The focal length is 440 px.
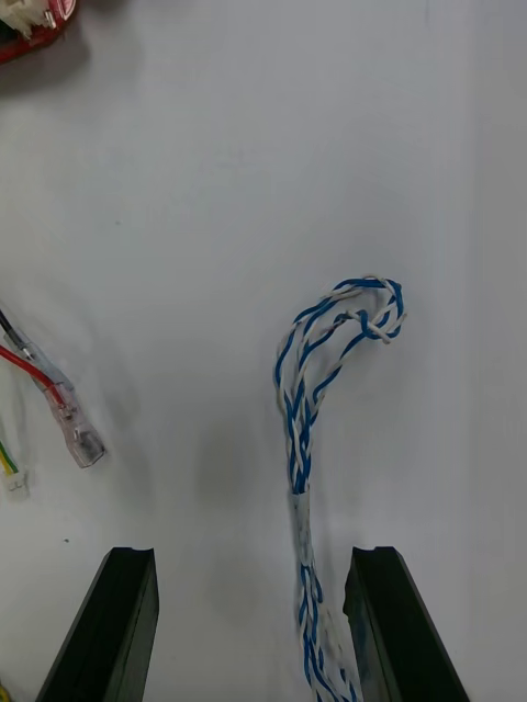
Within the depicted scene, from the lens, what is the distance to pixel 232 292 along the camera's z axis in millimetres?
112

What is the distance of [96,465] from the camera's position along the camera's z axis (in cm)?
12.1

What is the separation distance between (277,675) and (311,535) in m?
0.047

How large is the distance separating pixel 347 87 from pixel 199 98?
0.119ft

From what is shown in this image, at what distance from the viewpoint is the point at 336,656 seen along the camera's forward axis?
0.414ft

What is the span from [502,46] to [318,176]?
5.1cm

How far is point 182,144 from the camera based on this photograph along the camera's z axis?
0.108m

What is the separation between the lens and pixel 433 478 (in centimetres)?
11.7

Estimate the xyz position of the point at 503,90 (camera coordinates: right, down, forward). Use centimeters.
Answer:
(6.0, -6.2, 10.2)

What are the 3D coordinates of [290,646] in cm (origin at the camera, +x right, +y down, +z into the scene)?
(1.1, 8.7, 12.6)

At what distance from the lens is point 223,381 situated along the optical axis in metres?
0.116

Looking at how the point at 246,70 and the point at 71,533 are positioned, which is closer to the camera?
the point at 246,70

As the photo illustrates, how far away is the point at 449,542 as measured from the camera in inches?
4.71

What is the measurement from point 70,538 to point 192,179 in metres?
0.106

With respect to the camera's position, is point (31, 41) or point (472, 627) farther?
point (472, 627)

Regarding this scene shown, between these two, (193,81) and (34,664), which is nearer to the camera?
(193,81)

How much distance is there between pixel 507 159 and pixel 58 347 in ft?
0.407

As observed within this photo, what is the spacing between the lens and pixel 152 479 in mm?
121

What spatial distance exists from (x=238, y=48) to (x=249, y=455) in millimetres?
103

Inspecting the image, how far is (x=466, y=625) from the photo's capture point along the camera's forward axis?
0.123 metres

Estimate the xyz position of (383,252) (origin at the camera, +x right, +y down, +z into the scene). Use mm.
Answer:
(33, -25, 109)
